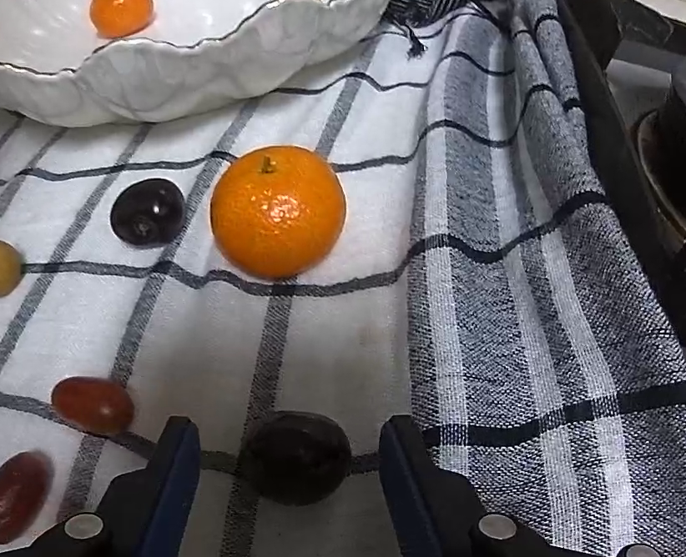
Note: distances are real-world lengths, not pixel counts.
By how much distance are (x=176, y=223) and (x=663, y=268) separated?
0.528ft

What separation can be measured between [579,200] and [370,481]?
10.3cm

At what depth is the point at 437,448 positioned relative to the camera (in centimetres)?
12.7

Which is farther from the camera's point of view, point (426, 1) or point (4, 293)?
point (426, 1)

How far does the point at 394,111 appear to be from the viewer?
240mm

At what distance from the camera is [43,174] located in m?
0.221

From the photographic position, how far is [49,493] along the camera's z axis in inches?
5.11

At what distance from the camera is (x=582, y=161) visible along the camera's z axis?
0.153 metres

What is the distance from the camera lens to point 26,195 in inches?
8.38

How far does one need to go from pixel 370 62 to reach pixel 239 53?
3.91 inches

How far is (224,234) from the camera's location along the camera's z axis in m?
0.166

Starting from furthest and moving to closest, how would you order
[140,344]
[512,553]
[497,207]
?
[497,207], [140,344], [512,553]

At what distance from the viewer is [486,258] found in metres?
0.170

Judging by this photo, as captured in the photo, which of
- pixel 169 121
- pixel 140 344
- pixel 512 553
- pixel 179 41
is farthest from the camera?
pixel 179 41

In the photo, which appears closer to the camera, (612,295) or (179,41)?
(612,295)

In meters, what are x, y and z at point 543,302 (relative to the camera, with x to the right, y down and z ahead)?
(0.061, 0.007, 0.148)

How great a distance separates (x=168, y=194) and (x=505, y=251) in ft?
0.397

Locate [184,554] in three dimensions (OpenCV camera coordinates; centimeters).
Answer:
(-4.2, 7.6, 12.1)

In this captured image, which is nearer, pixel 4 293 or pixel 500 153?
pixel 4 293

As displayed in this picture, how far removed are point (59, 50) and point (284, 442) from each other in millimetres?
305

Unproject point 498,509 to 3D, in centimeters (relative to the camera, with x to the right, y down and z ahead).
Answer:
(4.2, 6.0, 12.0)

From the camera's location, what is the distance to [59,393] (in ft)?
0.461

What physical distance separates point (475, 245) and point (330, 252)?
5.1 centimetres
